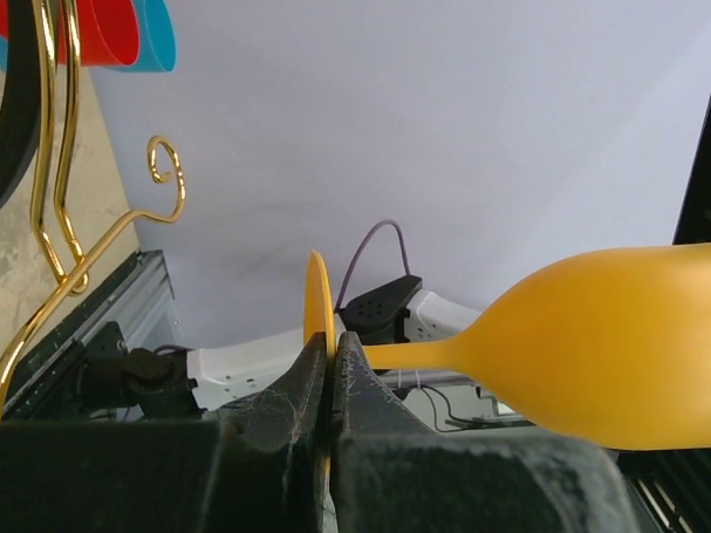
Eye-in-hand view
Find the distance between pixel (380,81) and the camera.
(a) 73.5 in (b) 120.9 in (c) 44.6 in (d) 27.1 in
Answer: (d) 27.1 in
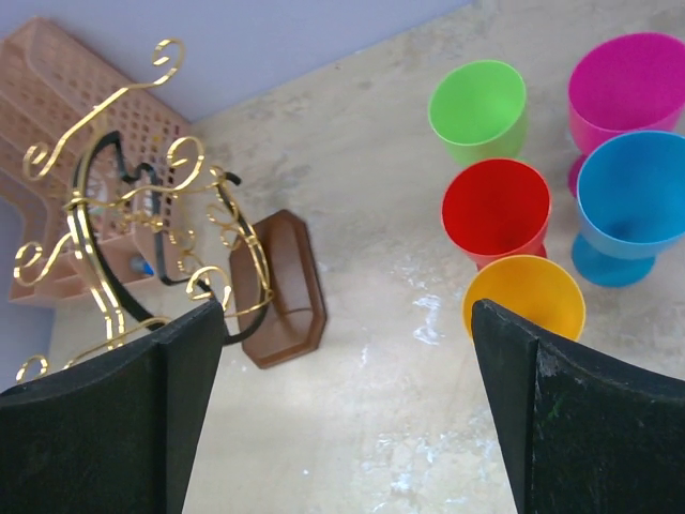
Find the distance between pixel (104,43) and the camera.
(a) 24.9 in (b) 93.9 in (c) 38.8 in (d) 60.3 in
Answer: (a) 24.9 in
